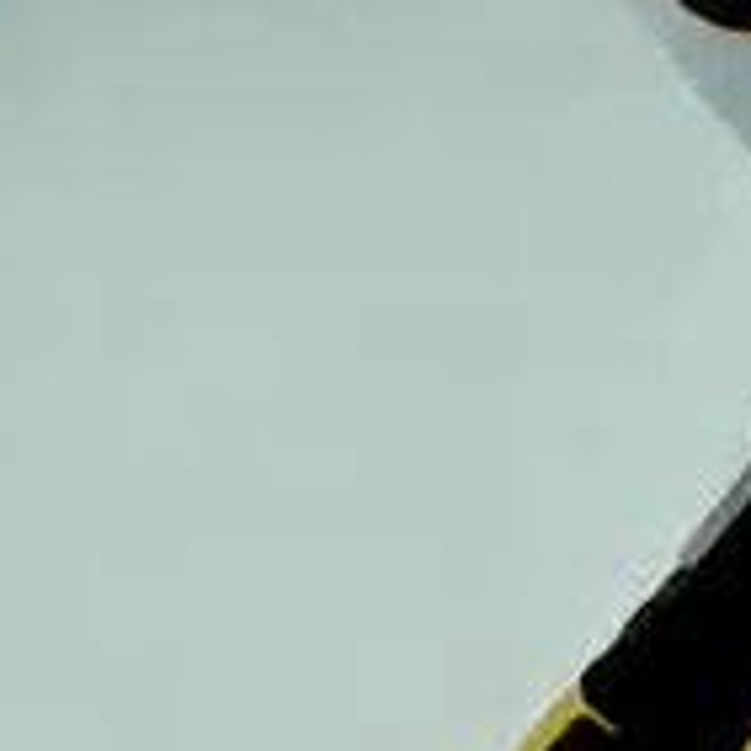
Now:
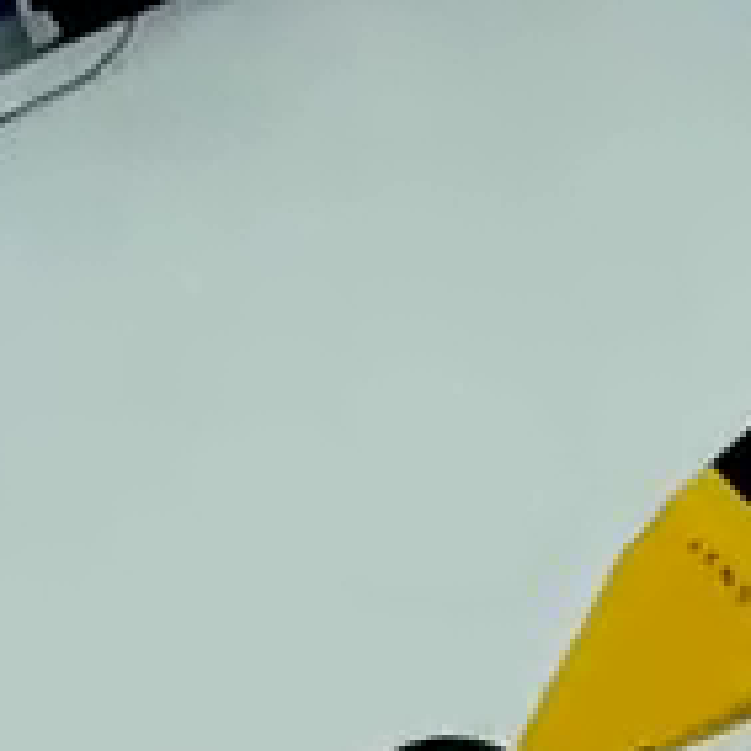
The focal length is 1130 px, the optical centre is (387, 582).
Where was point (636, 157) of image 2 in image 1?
[506, 56]
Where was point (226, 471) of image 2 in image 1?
[52, 387]
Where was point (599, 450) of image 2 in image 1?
[484, 351]
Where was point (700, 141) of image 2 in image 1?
[575, 41]
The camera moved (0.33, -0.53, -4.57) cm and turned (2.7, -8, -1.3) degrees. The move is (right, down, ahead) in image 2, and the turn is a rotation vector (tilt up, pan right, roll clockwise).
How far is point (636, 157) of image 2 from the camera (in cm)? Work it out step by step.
Match in image 1: (506, 56)
Lens distortion: too large to triangulate
Depth: about 49.3 cm
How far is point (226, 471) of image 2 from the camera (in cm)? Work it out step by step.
Match in image 1: (52, 387)
Lens distortion: too large to triangulate
Depth: about 34.9 cm
